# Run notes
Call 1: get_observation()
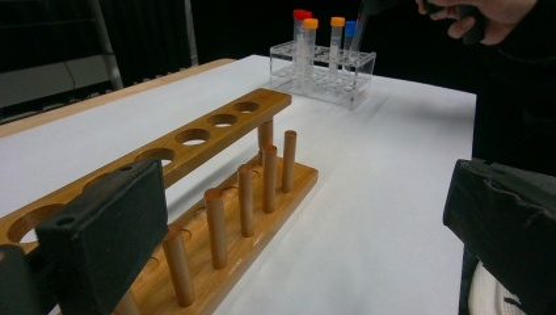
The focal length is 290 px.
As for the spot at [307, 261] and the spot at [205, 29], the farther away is the spot at [205, 29].
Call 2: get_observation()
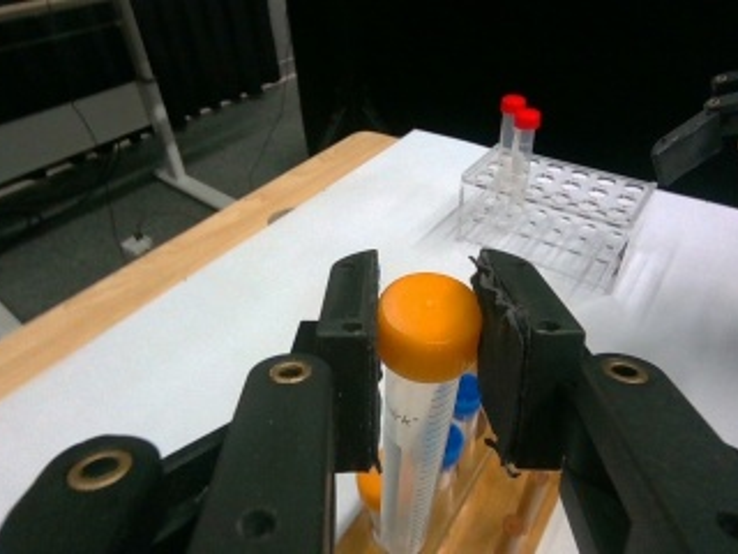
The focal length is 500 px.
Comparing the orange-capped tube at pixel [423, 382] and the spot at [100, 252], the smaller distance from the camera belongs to the orange-capped tube at pixel [423, 382].
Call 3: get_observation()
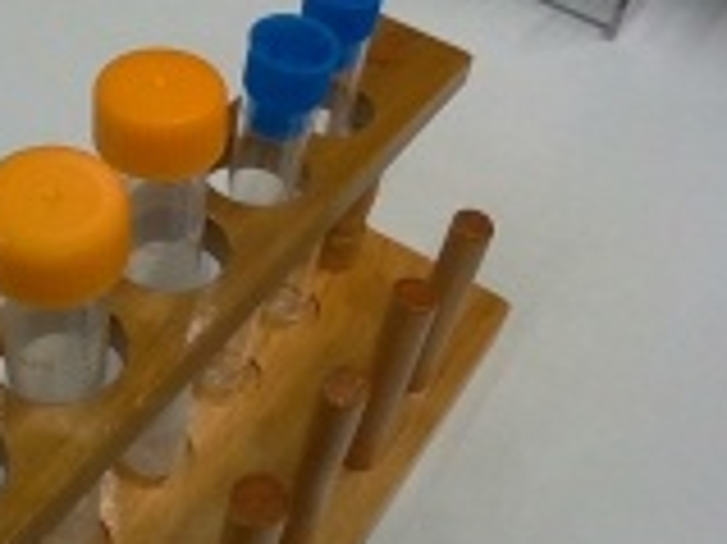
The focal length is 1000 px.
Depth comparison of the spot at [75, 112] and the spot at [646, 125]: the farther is the spot at [646, 125].
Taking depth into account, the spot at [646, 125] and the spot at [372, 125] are 20.8 cm apart.
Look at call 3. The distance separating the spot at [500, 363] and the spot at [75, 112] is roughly 16.8 cm.
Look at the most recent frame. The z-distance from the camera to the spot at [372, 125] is 22.2 cm.
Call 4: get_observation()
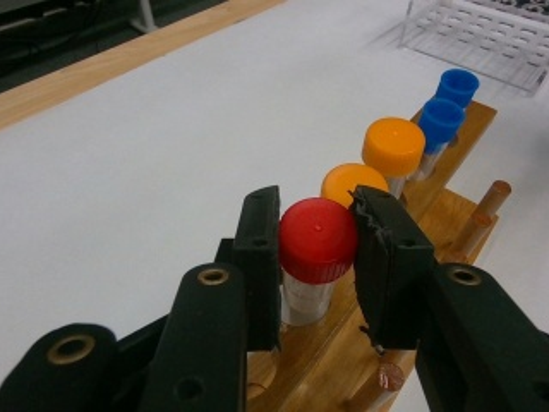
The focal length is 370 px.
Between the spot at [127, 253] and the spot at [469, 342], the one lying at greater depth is the spot at [127, 253].
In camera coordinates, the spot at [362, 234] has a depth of 8.7 cm.
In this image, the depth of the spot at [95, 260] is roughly 24.4 cm.
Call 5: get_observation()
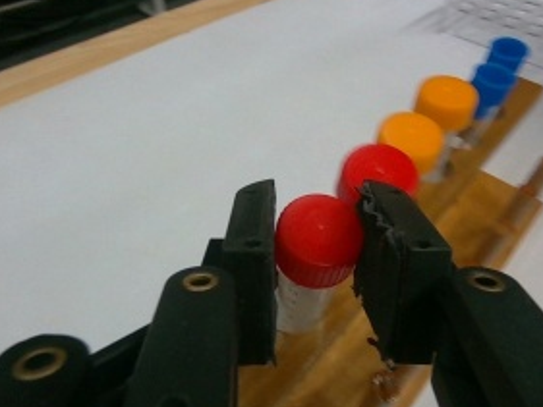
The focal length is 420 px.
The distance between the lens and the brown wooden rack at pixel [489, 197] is 26.5 cm.
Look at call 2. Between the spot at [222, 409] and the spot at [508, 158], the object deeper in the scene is the spot at [508, 158].
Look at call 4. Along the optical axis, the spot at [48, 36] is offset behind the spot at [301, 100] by 137.6 cm.
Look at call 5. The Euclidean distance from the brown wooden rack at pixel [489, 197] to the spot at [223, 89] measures 23.3 cm.
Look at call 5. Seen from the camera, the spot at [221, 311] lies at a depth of 6.4 cm.
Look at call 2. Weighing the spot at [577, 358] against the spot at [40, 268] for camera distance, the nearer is the spot at [577, 358].
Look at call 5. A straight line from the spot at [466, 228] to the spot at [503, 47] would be 10.8 cm long.
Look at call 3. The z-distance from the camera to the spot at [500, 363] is 29.5 cm.
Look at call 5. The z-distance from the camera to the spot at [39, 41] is 168.0 cm.
